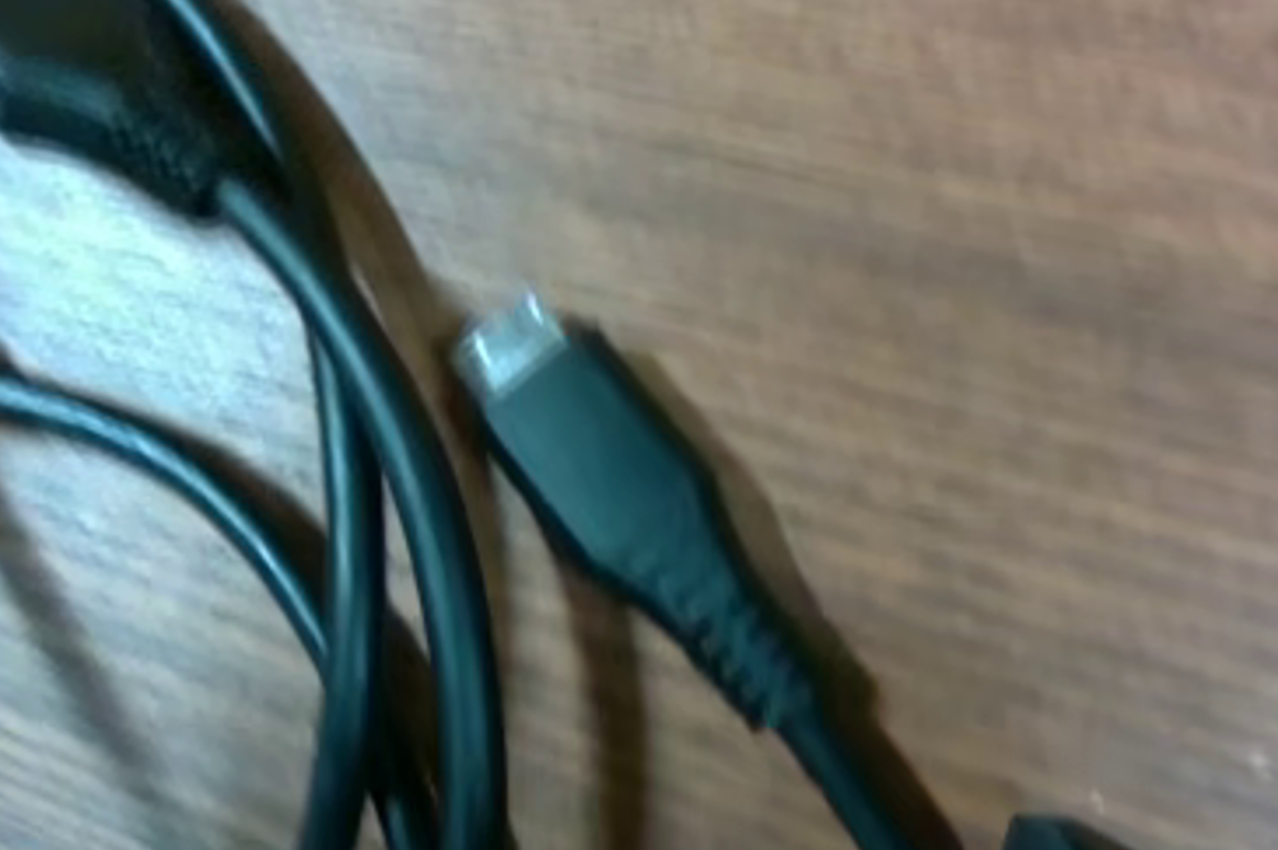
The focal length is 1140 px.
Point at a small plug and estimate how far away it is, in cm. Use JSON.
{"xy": [572, 445], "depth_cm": 10.4}
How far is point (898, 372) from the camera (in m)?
0.102
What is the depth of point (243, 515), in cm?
11.5
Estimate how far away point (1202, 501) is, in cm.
9.4
